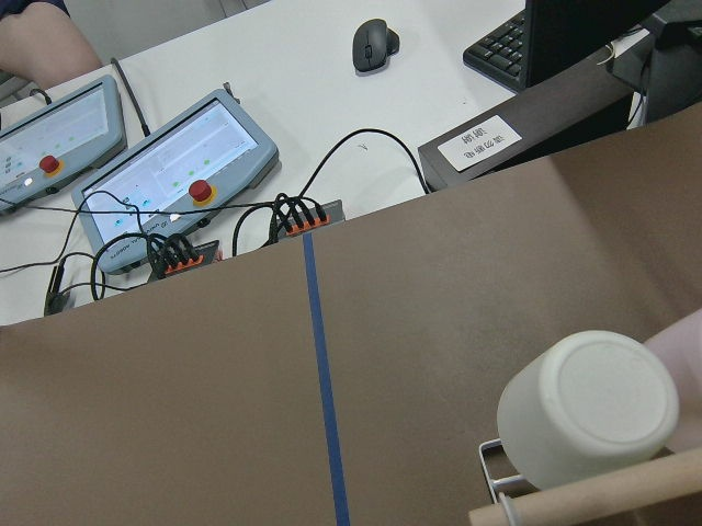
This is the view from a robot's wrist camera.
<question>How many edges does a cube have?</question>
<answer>Twelve edges</answer>
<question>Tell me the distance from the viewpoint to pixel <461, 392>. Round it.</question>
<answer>39 centimeters</answer>
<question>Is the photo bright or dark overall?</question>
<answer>Bright</answer>
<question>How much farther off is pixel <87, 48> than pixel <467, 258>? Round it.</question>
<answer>71 centimeters</answer>
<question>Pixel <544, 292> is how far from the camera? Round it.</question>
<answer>42 centimeters</answer>
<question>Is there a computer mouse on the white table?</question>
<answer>Yes, there is a dark computer mouse on the white table.</answer>
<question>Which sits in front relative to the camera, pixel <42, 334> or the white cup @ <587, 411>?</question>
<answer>the white cup @ <587, 411></answer>
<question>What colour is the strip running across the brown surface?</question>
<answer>Blue</answer>
